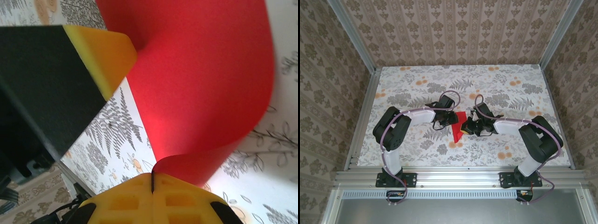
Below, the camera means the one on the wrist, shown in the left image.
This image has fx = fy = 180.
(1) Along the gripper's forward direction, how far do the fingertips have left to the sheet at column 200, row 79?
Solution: I'd say 0.020 meters.
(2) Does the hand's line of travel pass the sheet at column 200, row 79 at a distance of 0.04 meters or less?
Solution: no
